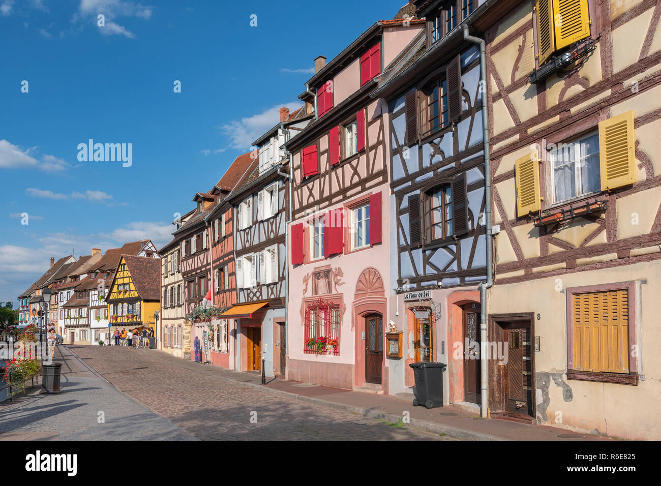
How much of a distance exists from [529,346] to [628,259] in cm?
301

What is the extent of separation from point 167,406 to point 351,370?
18.6 ft

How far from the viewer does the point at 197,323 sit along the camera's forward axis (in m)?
36.3

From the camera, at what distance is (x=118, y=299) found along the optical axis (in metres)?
64.1

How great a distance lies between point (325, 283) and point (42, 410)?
29.7 feet

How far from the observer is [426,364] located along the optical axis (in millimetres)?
13359

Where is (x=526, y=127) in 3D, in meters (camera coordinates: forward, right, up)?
(11.48, 3.72, 2.19)

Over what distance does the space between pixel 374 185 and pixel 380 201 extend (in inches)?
27.6

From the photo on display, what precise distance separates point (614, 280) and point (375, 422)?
5.53 m

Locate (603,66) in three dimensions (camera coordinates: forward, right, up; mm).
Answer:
(9781, 4408, 2847)

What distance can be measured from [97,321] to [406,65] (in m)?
65.6

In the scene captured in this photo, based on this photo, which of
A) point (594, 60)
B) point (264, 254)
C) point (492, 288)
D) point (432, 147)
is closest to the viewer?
point (594, 60)

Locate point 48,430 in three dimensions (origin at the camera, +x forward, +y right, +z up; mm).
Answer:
(11203, -5219, -3477)

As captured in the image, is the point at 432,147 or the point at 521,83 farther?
the point at 432,147

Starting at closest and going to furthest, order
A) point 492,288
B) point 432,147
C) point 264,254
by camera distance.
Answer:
point 492,288
point 432,147
point 264,254

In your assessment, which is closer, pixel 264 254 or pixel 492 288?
pixel 492 288

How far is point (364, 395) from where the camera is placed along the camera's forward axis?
53.5ft

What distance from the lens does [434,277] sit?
1438 cm

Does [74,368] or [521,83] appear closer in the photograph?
[521,83]

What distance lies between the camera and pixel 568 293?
10.3m

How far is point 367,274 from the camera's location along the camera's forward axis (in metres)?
17.5

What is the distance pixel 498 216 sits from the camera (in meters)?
12.2

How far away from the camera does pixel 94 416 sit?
13031mm
